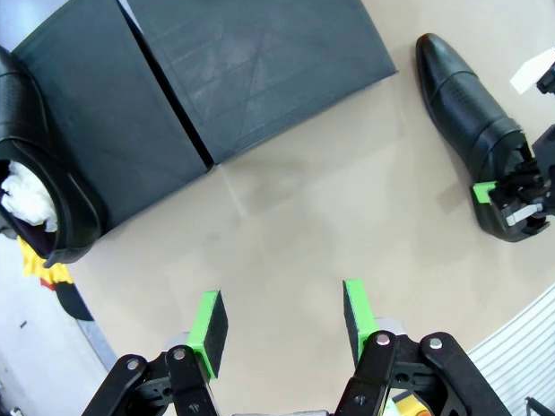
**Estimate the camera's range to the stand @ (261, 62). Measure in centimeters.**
29.5 centimeters

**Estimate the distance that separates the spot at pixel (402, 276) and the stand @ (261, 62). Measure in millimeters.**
297 millimeters

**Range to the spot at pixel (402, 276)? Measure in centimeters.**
38.0 centimeters

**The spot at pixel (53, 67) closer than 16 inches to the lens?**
yes

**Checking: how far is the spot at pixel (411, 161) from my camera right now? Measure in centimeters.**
37.2 centimeters

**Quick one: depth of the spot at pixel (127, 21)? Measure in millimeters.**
273 millimeters

